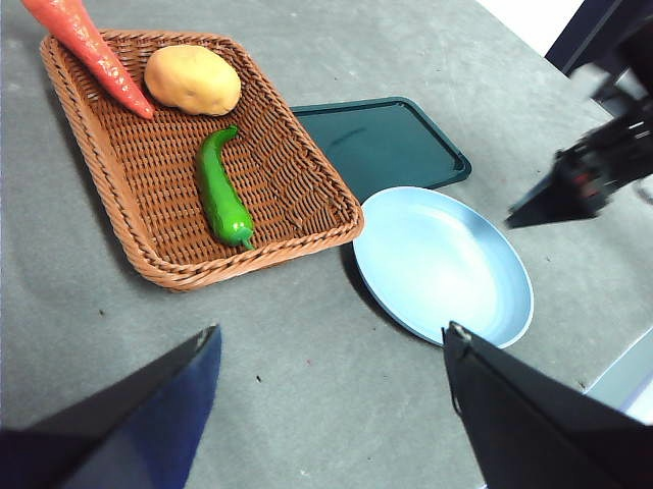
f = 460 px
[request] How far from the tips of my gripper is the glossy green pepper at <222, 194>? No need to be exact.
[reply] ~28 cm
[request] How far left or right of the fingertips is the orange-red carrot at <90, 48>? No need to be exact.
[reply] left 21 cm
[request] Are the gripper fingertips closer than 14 cm to the brown wicker basket at <122, 209>?
[reply] no
